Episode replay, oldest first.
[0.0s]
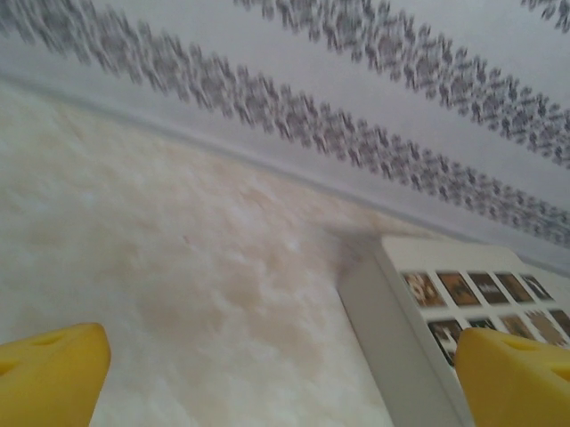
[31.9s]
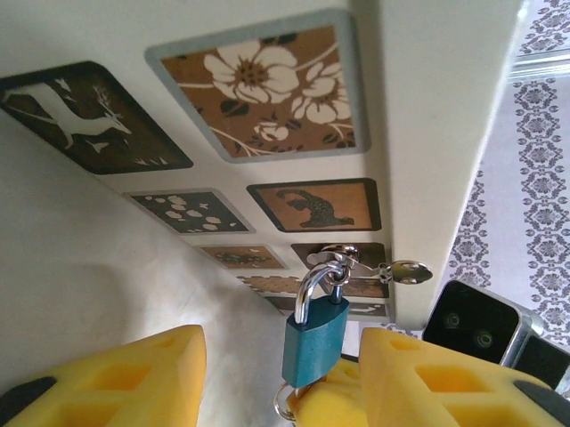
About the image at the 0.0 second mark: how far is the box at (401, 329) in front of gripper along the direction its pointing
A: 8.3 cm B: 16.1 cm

B

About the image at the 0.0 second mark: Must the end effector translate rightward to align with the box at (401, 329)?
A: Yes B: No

A

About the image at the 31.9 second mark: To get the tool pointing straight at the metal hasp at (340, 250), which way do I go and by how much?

right by 1.9 cm and up by 1.3 cm

